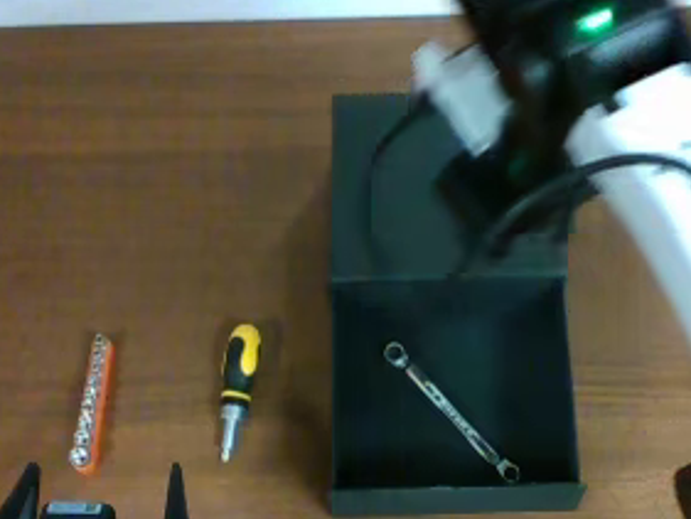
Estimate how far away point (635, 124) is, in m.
0.525
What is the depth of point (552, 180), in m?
0.664
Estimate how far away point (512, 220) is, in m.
0.699
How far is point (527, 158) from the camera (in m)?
0.657
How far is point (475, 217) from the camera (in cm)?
71.9
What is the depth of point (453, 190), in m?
0.721
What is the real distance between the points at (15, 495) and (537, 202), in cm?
39.0
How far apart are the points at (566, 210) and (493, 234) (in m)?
0.053
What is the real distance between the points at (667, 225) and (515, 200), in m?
0.181
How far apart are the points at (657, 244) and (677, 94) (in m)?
0.073
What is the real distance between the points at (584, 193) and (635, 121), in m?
0.185
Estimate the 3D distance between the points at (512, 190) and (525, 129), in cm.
6.9
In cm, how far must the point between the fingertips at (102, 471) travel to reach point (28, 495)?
5.2
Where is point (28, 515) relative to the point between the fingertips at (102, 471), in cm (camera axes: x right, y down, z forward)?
-4.8, 2.9, -0.8
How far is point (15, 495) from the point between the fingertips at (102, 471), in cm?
5.8
